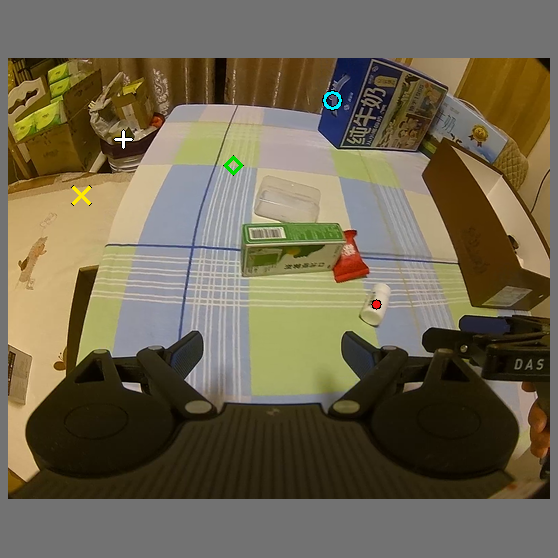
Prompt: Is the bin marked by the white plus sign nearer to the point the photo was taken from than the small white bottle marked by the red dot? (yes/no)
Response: No

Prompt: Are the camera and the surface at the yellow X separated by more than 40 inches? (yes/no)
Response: No

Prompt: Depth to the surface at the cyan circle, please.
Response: 16.7 inches

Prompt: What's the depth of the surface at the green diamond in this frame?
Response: 15.6 inches

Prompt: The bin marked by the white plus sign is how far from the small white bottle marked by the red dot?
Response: 40.4 inches

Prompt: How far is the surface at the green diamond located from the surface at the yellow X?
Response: 26.8 inches

